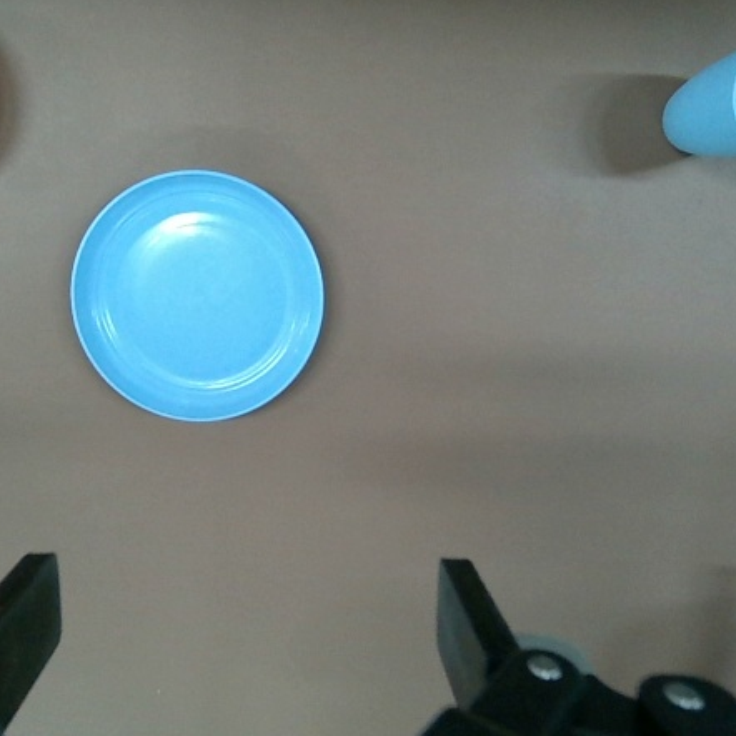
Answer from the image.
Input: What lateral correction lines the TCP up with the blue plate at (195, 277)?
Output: left 6.8 cm
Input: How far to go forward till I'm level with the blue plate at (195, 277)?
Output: 36.8 cm
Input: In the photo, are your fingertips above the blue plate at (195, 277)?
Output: no
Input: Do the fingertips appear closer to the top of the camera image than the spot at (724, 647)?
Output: yes
